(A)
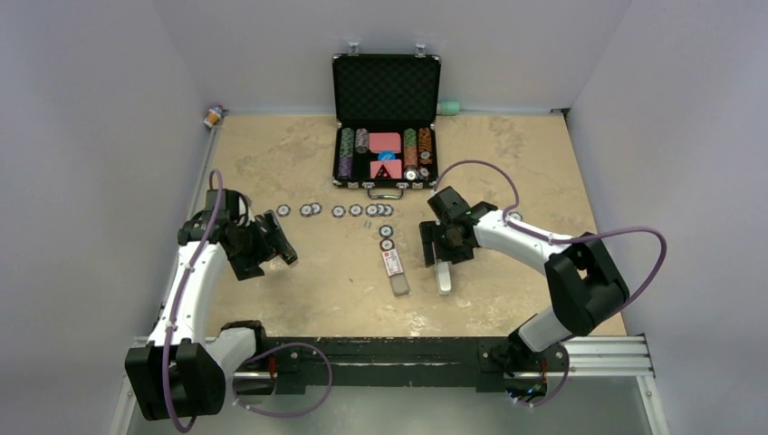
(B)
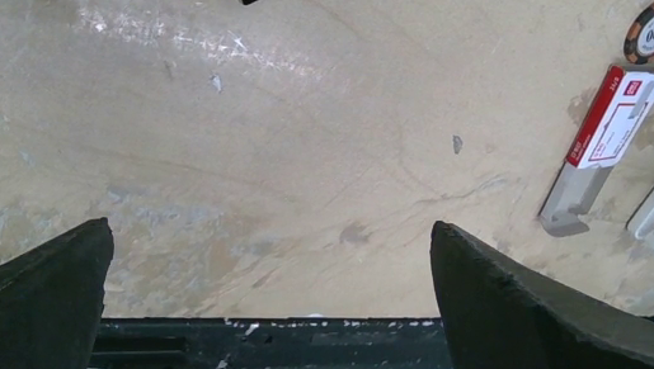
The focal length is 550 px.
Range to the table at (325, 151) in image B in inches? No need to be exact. 11 inches.
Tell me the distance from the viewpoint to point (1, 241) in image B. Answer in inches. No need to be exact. 9 inches.
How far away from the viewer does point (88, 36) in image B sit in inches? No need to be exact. 8 inches.
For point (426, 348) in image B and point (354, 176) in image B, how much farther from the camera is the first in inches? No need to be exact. 6 inches.
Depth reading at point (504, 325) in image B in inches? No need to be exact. 4 inches.
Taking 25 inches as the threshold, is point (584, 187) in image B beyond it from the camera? Nope.
